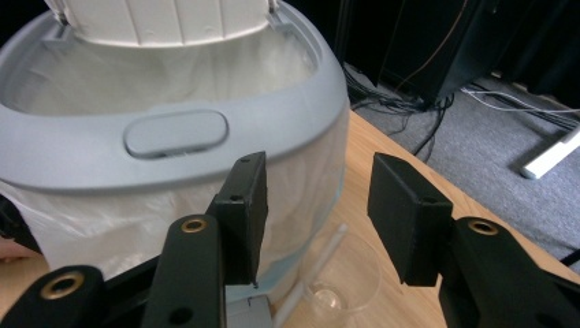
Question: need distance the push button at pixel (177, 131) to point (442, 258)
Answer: Straight line: 10.4 centimeters.

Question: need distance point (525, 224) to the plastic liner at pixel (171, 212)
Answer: Straight line: 139.1 centimeters.

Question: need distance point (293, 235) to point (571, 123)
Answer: Straight line: 200.9 centimeters.

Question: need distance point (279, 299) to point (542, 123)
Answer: Straight line: 186.9 centimeters.

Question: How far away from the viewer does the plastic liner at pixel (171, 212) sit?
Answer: Looks like 12.5 centimeters.

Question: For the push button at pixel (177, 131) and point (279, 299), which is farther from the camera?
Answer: Point (279, 299) is further away.

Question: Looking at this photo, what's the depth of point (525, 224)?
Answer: It's 112.0 centimeters away.

